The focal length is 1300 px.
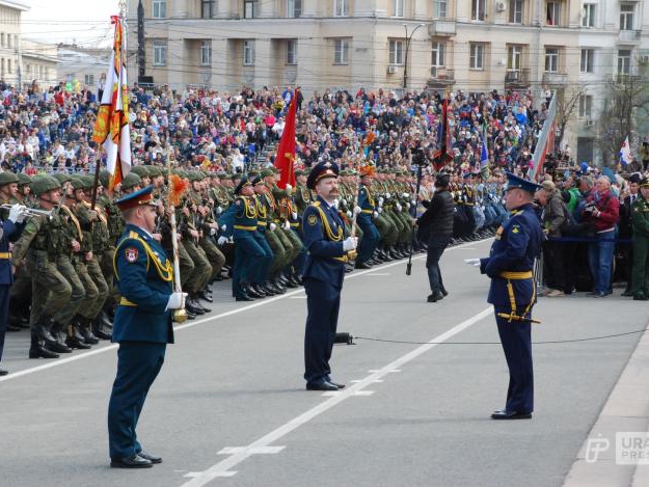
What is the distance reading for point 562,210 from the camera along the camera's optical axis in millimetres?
21149

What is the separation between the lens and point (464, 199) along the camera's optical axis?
121 ft

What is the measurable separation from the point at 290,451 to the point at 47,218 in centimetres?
612

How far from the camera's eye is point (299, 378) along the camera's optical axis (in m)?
12.5

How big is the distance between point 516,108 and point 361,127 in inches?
427

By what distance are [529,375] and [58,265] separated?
6.32 meters

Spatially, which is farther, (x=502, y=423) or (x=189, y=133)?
(x=189, y=133)

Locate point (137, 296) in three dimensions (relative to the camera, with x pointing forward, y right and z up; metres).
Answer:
(8.57, -1.23, -0.35)

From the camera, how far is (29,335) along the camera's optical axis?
16539mm

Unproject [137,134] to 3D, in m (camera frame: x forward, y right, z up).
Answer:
(41.32, -5.92, 3.45)

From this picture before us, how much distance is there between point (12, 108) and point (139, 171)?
24927 millimetres

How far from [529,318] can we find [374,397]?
169 centimetres

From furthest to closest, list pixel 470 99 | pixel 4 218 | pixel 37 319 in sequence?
pixel 470 99, pixel 4 218, pixel 37 319

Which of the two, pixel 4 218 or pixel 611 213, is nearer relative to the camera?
pixel 4 218

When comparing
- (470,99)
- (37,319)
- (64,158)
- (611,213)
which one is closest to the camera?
(37,319)

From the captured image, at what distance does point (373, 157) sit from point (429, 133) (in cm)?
797

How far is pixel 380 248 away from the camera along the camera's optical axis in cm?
2922

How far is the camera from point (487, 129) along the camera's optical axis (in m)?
58.9

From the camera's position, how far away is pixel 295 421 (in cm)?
1027

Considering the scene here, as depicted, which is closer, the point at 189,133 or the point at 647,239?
the point at 647,239

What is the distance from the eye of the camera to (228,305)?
64.1ft

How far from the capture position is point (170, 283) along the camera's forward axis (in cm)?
891

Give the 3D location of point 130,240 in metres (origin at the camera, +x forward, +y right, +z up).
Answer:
(8.65, -1.29, 0.02)
